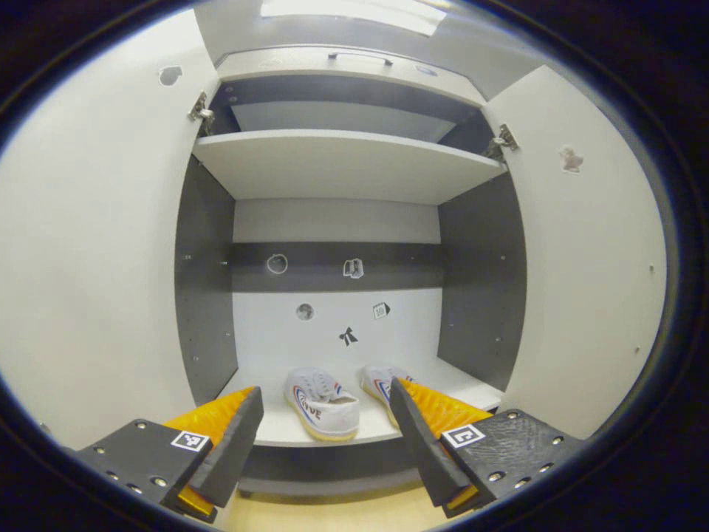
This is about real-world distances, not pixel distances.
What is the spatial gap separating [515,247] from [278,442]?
1.704ft

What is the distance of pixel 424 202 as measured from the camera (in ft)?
1.950

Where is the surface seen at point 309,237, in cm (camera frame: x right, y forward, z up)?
(-10.4, 54.4, 7.6)

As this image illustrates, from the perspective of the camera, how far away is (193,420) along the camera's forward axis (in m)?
0.074

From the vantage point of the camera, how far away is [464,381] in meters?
0.414

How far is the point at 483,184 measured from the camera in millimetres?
417

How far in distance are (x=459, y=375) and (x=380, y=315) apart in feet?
0.844

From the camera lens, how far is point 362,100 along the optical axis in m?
0.364

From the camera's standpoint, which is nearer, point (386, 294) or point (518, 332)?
point (518, 332)

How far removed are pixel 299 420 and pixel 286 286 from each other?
33.2 cm

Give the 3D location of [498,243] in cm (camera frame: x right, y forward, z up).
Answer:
(27.9, 39.5, 4.9)

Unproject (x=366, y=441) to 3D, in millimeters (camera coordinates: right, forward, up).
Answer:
(30, 257, -291)

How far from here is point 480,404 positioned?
1.003 ft

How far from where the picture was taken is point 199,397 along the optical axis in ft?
0.840

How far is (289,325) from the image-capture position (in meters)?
0.522

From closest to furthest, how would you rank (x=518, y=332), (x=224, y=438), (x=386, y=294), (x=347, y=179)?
(x=224, y=438)
(x=518, y=332)
(x=347, y=179)
(x=386, y=294)

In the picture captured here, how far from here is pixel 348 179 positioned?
44.4 cm

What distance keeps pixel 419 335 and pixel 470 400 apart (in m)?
0.271

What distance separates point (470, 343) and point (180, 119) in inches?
27.05

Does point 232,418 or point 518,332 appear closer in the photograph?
point 232,418

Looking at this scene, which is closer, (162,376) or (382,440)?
(162,376)

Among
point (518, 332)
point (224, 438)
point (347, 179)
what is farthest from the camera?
point (347, 179)

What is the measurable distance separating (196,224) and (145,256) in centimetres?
15.9
